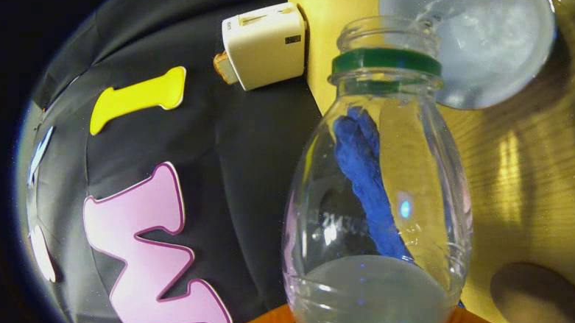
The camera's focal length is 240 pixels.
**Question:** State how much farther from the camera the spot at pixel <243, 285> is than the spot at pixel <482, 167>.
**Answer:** 251 mm.

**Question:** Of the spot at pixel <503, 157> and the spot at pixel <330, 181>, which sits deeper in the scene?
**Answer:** The spot at pixel <503, 157>.

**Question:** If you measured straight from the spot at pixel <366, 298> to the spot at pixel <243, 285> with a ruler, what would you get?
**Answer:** 381 mm.

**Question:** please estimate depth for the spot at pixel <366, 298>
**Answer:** 56 mm.

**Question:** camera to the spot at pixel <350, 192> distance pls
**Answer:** 59 mm.

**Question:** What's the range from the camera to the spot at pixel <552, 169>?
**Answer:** 58 mm.

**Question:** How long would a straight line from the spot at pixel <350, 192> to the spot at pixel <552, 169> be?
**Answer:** 107 mm.

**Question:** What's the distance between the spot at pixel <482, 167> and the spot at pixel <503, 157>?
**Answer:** 21 mm.

